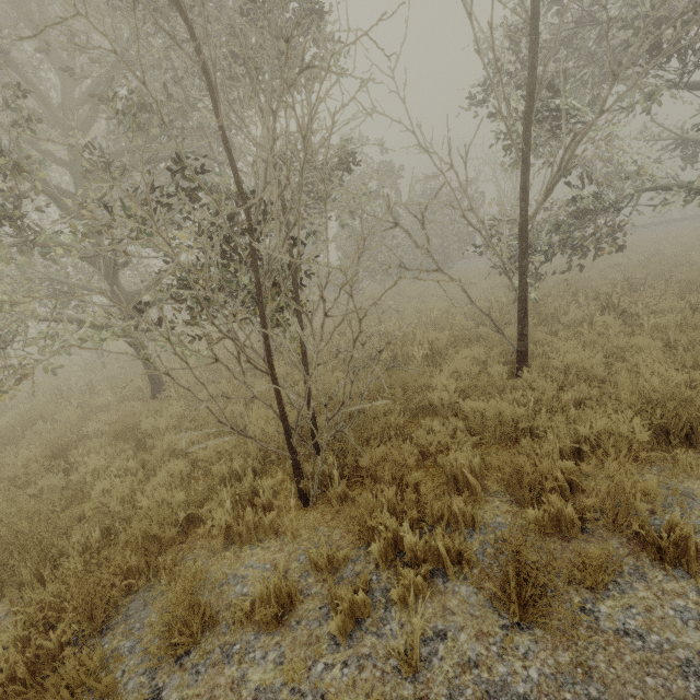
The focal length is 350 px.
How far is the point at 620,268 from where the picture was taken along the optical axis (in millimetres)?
13359

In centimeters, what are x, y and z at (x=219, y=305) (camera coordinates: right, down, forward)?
(-136, -46, 364)

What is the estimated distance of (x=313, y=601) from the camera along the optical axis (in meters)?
2.85

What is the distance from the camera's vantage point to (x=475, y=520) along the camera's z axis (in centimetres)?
325

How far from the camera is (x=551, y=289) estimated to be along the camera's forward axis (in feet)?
41.2

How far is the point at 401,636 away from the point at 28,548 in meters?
3.70

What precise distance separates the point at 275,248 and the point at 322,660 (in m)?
3.82

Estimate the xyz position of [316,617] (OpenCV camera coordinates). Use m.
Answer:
(-0.26, 2.07, 2.71)

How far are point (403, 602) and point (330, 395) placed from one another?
168 centimetres

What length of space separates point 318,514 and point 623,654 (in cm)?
275

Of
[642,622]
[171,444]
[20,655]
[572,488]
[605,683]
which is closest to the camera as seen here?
[605,683]

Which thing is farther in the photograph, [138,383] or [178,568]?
[138,383]

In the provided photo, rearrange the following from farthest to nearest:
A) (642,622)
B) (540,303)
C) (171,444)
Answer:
(540,303)
(171,444)
(642,622)

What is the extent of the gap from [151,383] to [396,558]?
7278mm

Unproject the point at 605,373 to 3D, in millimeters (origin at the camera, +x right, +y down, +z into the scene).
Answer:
(4142, 381, 5676)

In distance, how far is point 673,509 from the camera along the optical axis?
3.13 metres

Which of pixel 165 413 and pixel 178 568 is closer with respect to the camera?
pixel 178 568

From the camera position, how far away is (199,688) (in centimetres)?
238

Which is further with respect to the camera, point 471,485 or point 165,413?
point 165,413

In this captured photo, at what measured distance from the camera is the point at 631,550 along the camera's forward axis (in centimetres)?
281

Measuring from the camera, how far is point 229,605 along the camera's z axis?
294 cm

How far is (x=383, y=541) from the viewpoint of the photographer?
3053 mm

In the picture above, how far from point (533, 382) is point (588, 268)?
11952 mm
